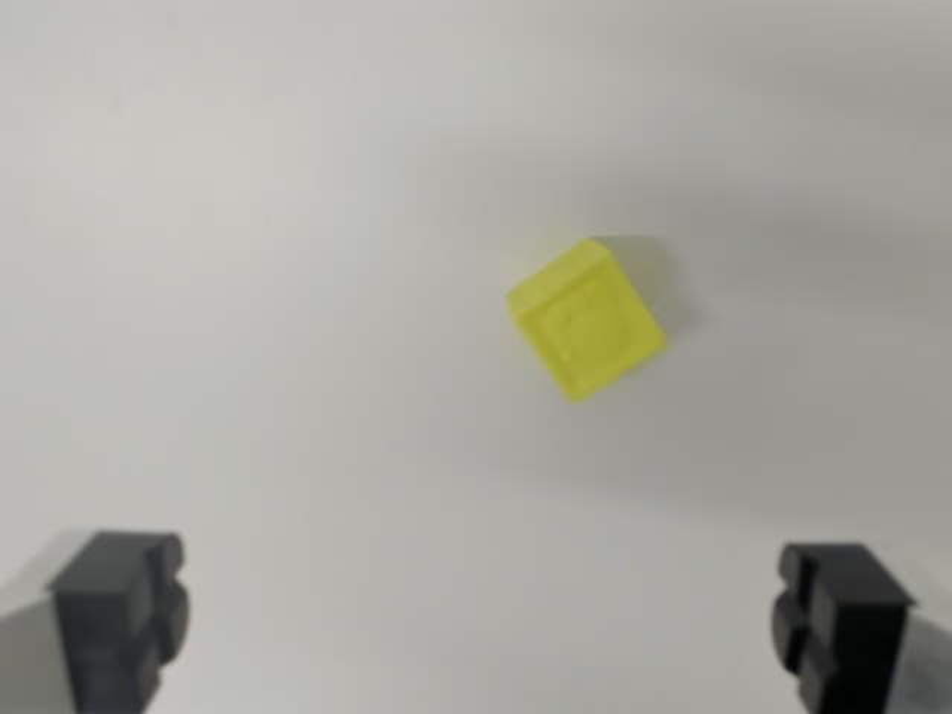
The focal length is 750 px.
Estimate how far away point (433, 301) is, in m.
0.398
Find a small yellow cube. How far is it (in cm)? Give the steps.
Pixel: (576, 311)
Edges: (548, 265), (620, 373)
Span in the image = sqrt((620 - 548)^2 + (373 - 265)^2) = 130 px
Physical span ≈ 6.6 cm
Depth = focal length * physical span / span in the image = 750 * 6.6 / 130 = 38.1 cm
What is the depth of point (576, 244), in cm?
38.9
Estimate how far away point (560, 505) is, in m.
0.426
